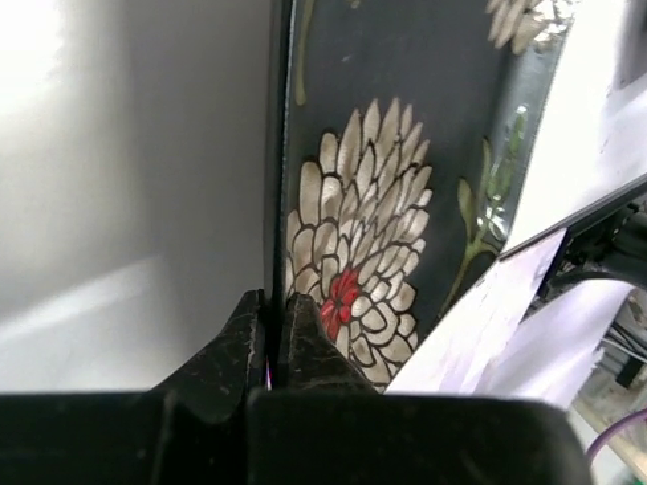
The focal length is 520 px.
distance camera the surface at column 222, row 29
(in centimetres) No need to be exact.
14 centimetres
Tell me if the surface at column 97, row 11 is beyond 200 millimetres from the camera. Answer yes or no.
No
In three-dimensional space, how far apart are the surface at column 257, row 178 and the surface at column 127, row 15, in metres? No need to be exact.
0.07 metres
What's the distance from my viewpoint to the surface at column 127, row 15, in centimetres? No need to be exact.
12 centimetres
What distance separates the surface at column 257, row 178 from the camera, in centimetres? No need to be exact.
18 centimetres
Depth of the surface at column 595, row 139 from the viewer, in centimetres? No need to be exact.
36 centimetres
